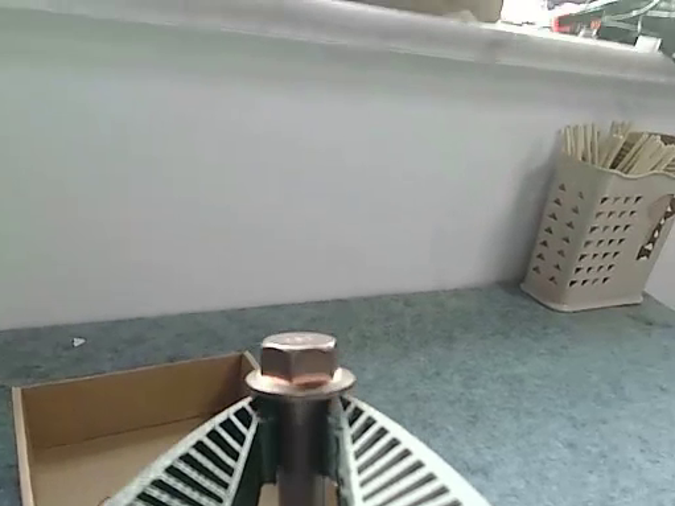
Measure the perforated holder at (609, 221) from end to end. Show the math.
Physical span ≈ 16.4 cm
Opposite edges: (584, 308), (624, 175)
Apparent span = √((624 - 584)² + (308 - 175)²) = 139 px
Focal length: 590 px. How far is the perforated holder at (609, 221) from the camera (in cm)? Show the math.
Distance = focal length · physical span / apparent span = 590 · 16.4 / 139 = 69.6 cm
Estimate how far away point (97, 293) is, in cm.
51.8
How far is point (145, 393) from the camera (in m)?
0.399
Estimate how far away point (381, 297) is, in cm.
66.2
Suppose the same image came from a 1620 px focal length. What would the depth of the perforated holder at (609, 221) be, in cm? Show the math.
Distance = focal length · physical span / apparent span = 1620 · 16.4 / 139 = 191.1 cm
